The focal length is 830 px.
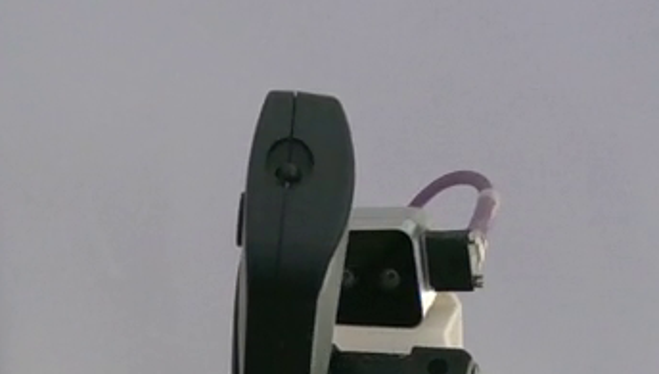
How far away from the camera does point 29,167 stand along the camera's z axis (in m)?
0.79

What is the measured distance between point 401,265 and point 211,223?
518 millimetres

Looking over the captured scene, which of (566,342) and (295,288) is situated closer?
(295,288)

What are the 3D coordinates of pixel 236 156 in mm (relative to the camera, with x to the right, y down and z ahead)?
(-90, -28, 800)

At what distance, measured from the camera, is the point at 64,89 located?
30.82 inches

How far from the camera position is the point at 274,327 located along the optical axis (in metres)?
0.10

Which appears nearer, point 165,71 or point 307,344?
point 307,344

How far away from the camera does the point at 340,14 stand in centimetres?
79.6

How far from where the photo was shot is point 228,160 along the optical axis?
31.47 inches

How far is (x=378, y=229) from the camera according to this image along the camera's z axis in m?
0.31

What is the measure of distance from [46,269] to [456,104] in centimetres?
42.8

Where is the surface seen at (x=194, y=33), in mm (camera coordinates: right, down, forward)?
(-126, -140, 788)

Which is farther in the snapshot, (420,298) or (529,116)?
(529,116)

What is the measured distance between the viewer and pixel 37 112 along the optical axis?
2.567 ft

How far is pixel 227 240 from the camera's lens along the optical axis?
80.6cm

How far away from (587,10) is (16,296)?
61.3cm

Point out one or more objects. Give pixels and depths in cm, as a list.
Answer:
- remote control (288,269): 9.9 cm

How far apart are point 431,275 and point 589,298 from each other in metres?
0.58
